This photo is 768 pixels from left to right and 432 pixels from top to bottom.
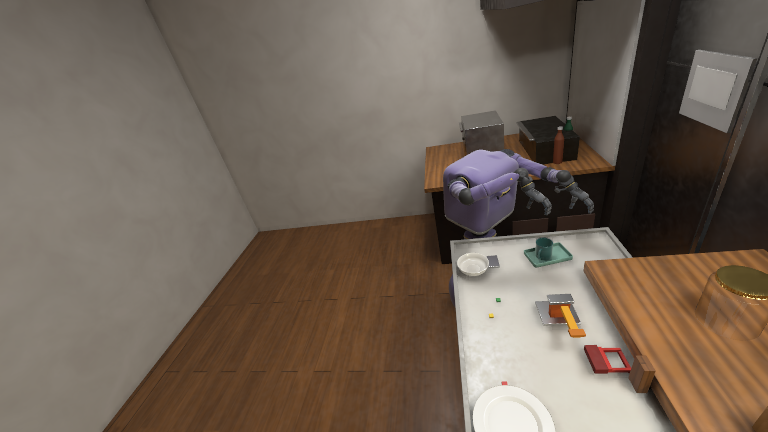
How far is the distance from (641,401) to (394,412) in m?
1.442

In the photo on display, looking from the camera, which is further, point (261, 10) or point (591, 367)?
point (261, 10)

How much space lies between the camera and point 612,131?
2378mm

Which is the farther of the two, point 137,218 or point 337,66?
point 337,66

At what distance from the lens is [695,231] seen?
1896mm

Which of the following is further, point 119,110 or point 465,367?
point 119,110

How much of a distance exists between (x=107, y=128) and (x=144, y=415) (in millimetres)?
2348

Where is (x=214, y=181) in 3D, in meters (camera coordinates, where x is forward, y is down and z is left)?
(3.883, -0.418, 2.052)

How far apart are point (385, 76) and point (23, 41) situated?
274.5cm

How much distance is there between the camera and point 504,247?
200.8cm

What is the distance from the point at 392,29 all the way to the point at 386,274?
2.398m

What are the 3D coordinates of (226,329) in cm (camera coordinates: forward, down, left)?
(309.6, 109.5, 152.0)

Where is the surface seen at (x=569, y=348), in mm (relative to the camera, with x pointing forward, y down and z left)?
(1378, 569, -797)

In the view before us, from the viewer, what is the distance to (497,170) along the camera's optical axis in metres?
2.022

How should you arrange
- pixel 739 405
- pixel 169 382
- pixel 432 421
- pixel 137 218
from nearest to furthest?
1. pixel 739 405
2. pixel 432 421
3. pixel 169 382
4. pixel 137 218

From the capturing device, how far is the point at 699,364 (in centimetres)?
113.1

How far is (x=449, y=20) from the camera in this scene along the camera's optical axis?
117.06 inches

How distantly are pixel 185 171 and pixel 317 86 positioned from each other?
66.85 inches

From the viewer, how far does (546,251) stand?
1.797 metres

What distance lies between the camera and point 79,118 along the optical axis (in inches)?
98.97

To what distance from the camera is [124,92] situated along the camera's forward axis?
2.894 meters

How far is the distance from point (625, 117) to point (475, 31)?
1.532 m

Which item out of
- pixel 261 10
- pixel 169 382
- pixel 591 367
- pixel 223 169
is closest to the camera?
pixel 591 367
